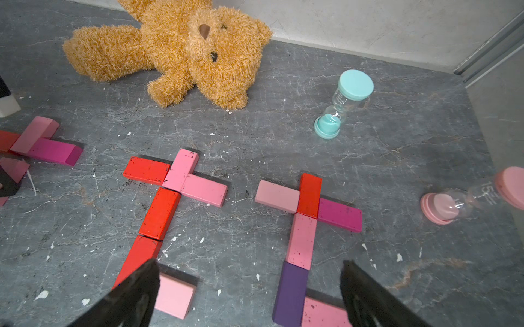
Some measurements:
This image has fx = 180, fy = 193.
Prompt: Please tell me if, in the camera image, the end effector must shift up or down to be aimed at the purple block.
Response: down

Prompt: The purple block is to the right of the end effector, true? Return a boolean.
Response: true

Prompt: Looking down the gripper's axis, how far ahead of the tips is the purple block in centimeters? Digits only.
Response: 6.7

